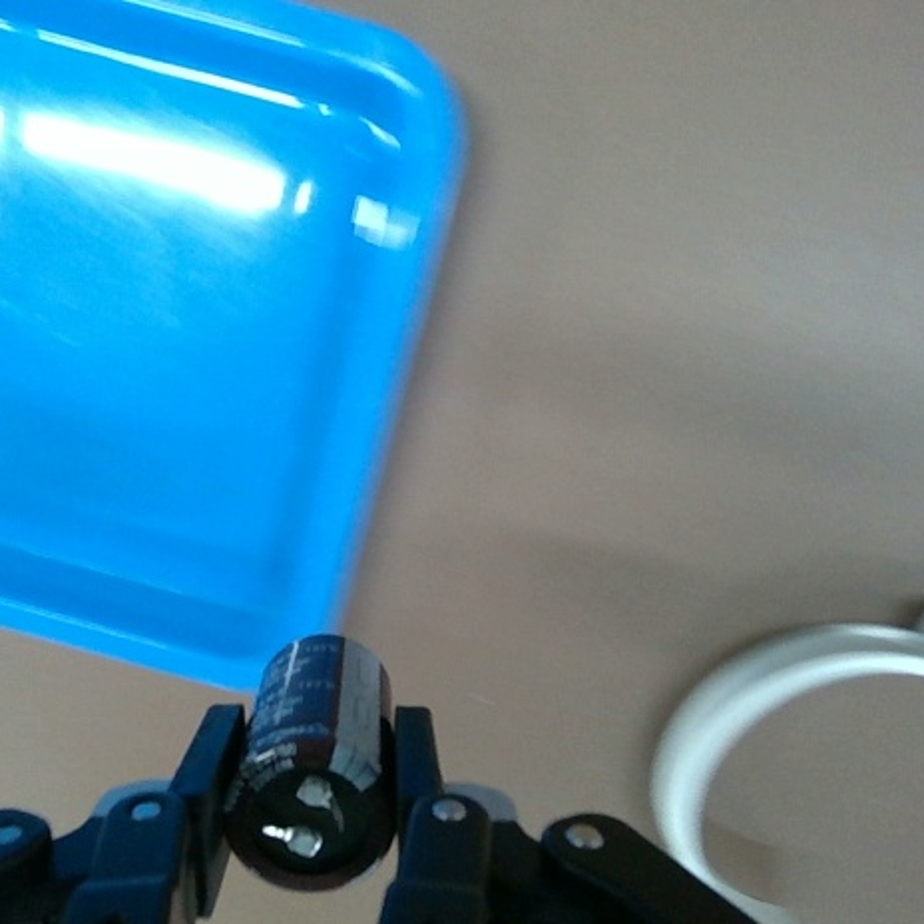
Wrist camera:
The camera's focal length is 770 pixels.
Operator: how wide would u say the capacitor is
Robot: 1.0 inches
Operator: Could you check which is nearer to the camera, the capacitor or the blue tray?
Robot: the capacitor
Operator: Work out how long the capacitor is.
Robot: 1.9 inches
